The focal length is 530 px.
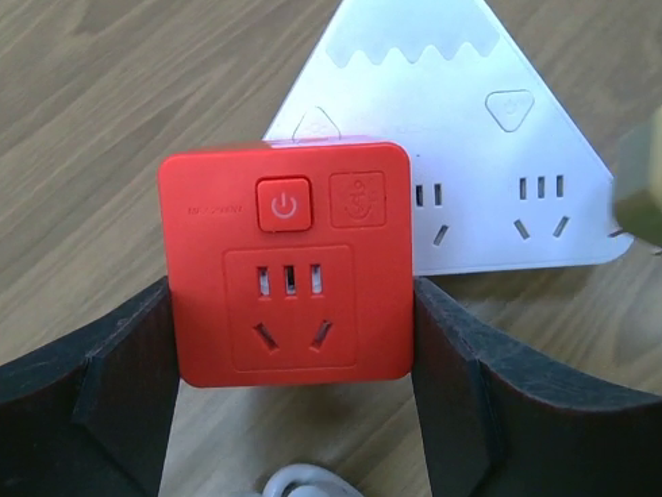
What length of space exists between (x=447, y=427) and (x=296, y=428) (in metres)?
0.112

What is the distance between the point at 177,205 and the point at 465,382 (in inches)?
2.99

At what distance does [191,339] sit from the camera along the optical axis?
0.428 feet

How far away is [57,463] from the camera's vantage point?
0.074m

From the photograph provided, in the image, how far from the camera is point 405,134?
0.578ft

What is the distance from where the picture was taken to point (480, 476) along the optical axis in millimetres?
85

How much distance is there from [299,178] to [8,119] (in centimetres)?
20.1

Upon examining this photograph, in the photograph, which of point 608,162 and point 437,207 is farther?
point 608,162

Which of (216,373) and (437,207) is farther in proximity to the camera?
(437,207)

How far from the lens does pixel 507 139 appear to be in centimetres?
17.6

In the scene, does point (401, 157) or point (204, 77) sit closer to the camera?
point (401, 157)

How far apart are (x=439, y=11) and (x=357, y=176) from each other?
8.0 centimetres

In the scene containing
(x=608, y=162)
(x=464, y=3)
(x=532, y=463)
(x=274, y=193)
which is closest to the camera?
(x=532, y=463)

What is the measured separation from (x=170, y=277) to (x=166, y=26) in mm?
178

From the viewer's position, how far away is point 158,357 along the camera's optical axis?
0.392ft

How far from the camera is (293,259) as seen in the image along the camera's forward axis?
127 millimetres

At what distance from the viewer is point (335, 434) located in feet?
0.671

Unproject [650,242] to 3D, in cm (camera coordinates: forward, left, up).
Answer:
(10.9, -6.5, 0.1)

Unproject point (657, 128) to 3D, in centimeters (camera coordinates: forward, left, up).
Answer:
(10.4, -6.5, 2.4)

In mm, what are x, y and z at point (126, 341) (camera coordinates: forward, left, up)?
(100, 39, -18)

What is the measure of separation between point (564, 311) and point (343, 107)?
117 millimetres

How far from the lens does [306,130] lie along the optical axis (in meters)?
0.176

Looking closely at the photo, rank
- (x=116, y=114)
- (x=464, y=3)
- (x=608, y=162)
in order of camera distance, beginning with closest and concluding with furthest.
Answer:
(x=464, y=3)
(x=608, y=162)
(x=116, y=114)
